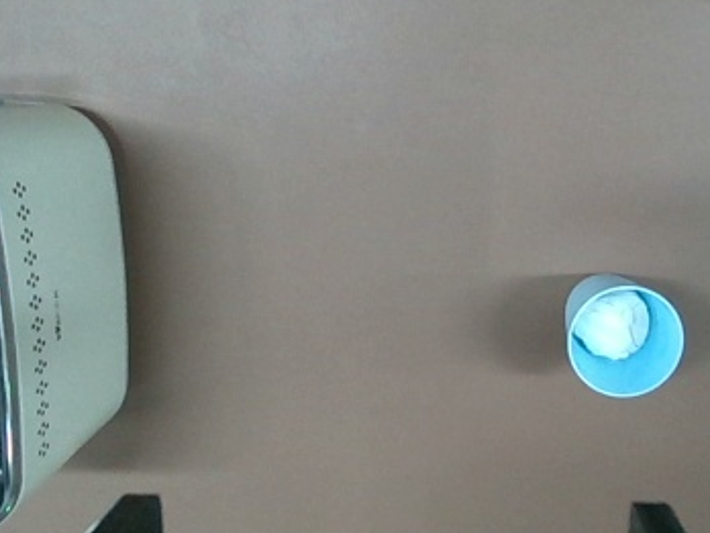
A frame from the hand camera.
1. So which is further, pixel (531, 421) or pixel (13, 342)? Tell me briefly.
Pixel (531, 421) lies farther out.
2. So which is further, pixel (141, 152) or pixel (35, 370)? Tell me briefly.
Pixel (141, 152) lies farther out.
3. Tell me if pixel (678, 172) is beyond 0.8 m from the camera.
no
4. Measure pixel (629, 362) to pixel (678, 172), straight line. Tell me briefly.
Looks like 0.145 m.
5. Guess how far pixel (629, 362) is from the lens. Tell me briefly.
That's 0.547 m.
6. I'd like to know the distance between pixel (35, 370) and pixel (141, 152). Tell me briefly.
Best guess: 0.189 m.
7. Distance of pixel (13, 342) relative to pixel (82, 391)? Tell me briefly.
It's about 0.095 m.
